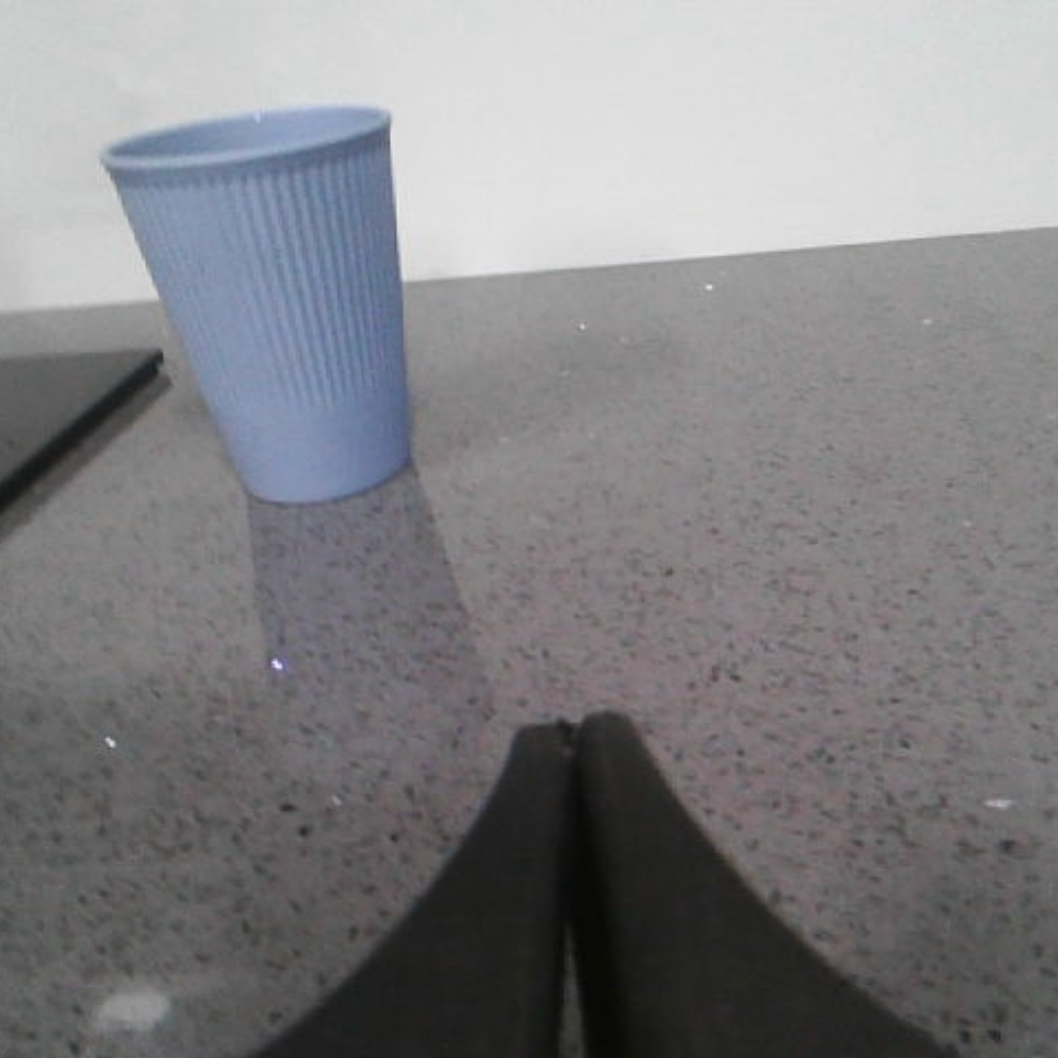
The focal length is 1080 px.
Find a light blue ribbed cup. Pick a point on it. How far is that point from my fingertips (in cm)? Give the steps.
Where the fingertips would meet: at (585, 799), depth ≈ 11.7 cm
Light blue ribbed cup: at (274, 298), depth ≈ 29.7 cm
Forward = object depth - fingertip depth = 29.7 - 11.7 = 18.0 cm
Right of the fingertips ≈ -8.4 cm
Down from the fingertips ≈ -8.9 cm
Total distance = √(forward² + right² + down²) = √(18.0² + (-8.4)² + (-8.9)²) = 21.8 cm
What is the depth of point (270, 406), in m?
0.317
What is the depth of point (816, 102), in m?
0.508
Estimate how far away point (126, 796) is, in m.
0.226
